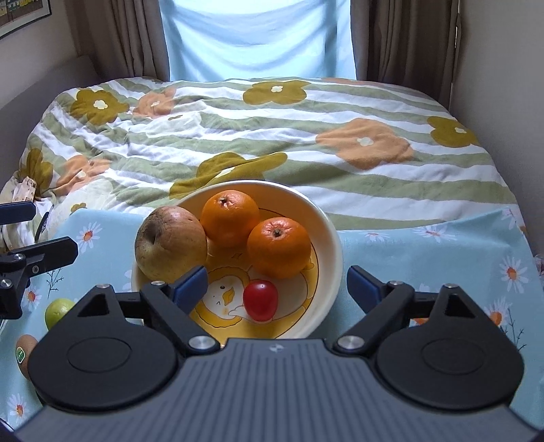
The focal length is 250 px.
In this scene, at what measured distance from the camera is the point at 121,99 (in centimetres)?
106.2

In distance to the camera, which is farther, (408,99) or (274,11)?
(274,11)

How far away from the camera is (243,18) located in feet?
3.683

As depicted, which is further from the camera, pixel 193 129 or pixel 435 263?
pixel 193 129

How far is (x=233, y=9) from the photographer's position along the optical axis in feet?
3.546

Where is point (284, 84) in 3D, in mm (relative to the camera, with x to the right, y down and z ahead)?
(42, -535, 997)

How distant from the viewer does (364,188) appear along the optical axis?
57.4cm

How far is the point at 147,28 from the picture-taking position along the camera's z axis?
106.0 cm

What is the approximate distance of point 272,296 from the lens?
202 mm

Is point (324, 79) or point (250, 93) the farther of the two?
point (324, 79)

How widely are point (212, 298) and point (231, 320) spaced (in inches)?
1.19

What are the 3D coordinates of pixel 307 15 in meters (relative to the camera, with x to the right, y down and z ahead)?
(0.178, -1.055, 1.076)

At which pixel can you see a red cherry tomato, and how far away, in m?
(260,300), 0.199 m

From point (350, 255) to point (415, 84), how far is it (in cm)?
129.6

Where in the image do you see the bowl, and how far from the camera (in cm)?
(331, 238), 22.8 cm

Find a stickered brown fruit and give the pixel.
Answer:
(24, 350)

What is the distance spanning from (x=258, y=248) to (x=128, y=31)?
1.573 metres

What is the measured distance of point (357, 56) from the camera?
112.8cm

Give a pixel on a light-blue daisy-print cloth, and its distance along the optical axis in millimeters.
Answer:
(442, 251), 241 millimeters

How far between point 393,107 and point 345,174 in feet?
1.615

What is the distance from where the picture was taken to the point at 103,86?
40.53 inches
